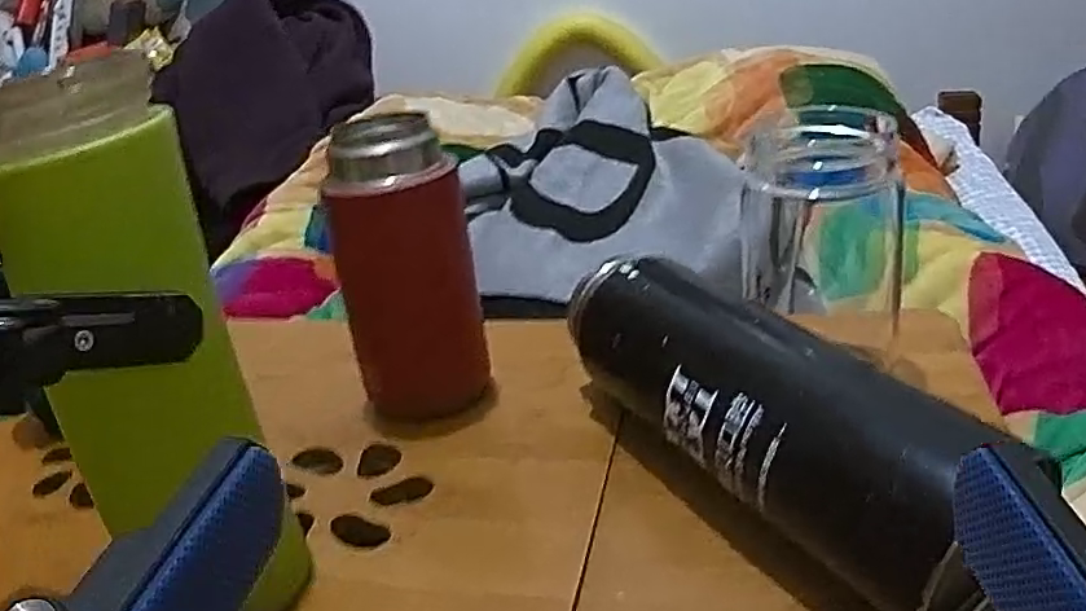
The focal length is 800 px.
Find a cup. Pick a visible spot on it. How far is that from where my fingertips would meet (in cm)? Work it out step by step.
Where the fingertips would meet: pixel (618, 446), depth ≈ 12.9 cm
Cup: pixel (826, 187), depth ≈ 29.8 cm
Ahead = object depth - fingertip depth = 29.8 - 12.9 = 16.9 cm
Right of the fingertips ≈ 8.1 cm
Down from the fingertips ≈ -5.1 cm
Total distance = √(ahead² + right² + down²) = √(16.9² + 8.1² + (-5.1)²) = 19.4 cm
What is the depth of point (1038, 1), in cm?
169.0
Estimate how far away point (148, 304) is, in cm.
18.1
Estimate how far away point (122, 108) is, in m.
0.177
